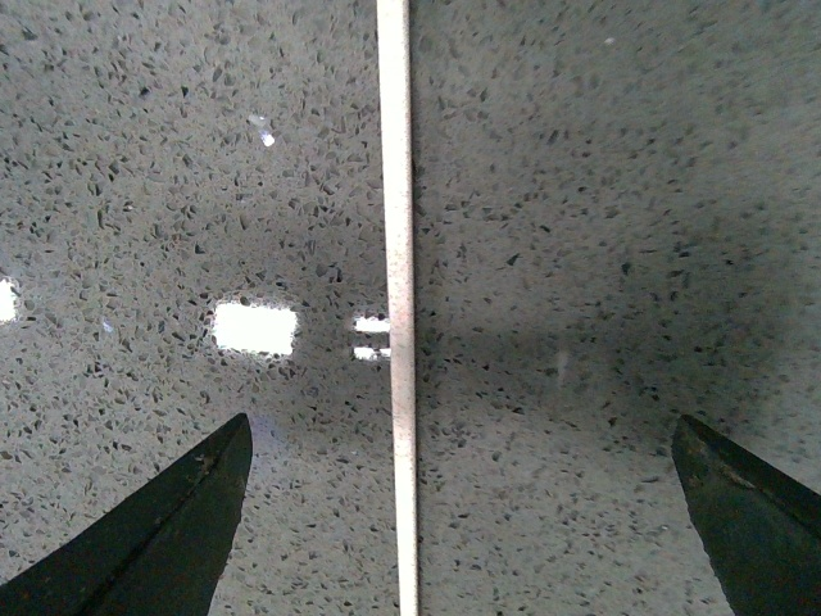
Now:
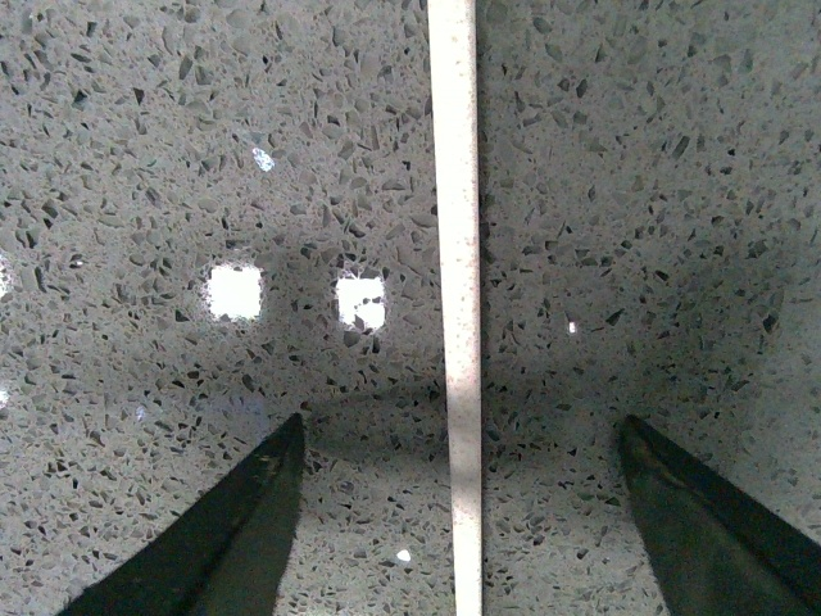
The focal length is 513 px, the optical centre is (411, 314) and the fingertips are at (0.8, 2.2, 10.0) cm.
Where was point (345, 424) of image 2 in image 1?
[315, 338]
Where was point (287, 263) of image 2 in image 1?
[278, 212]
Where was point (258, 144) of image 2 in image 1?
[263, 127]
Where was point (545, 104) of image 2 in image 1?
[459, 105]
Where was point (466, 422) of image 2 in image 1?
[401, 337]
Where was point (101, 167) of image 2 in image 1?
[153, 139]
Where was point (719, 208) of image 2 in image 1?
[582, 181]
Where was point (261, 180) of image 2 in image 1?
[263, 152]
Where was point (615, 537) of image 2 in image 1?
[521, 441]
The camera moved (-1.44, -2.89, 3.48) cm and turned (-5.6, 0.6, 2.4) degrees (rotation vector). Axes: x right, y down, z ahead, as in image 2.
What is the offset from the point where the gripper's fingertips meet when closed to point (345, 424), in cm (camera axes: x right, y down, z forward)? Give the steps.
Same point in image 1: (315, 338)
Lens distortion: small
Without the rotation = (315, 338) rotated by (5.6, -0.6, -2.4) degrees = (309, 292)
Parallax in y = 292 - 424 = -132 px
Pixels from centre = 292 - 314 = -22 px
Depth = (focal length * move down - pixels from centre * move ahead) / parallax = (513 * (-2.89) - (-22) * 3.48) / (-132) = (-1482.57 - (-76.56)) / (-132) = -1406.01 / (-132) = 10.7 cm
Right of the camera = (x - centre x) * depth / focal length = (345 - 411) * 10.7 / 513 = -1.4 cm
Down from the camera = (y - centre y) * depth / focal length = (424 - 314) * 10.7 / 513 = 2.3 cm
Offset = (right, down, depth) - fingertips = (-1.4, 2.3, 10.7) - (0.8, 2.2, 10.0) = (-2.2, 0.1, 0.7) cm
Would the fingertips close on that exact spot? maybe
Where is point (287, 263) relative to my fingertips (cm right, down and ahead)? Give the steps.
Same point in image 1: (278, 212)
Lens distortion: small
Without the rotation = (278, 212) rotated by (5.6, -0.6, -2.4) degrees = (264, 164)
Parallax in y = 164 - 263 = -99 px
Pixels from centre = 164 - 314 = -150 px
Depth = (focal length * move down - pixels from centre * move ahead) / parallax = (513 * (-2.89) - (-150) * 3.48) / (-99) = (-1482.57 - (-522)) / (-99) = -960.57 / (-99) = 9.7 cm
Right of the camera = (x - centre x) * depth / focal length = (287 - 411) * 9.7 / 513 = -2.3 cm
Down from the camera = (y - centre y) * depth / focal length = (263 - 314) * 9.7 / 513 = -1.0 cm
Offset = (right, down, depth) - fingertips = (-2.3, -1.0, 9.7) - (0.8, 2.2, 10.0) = (-3.1, -3.2, -0.3) cm
Would the fingertips close on that exact spot? no
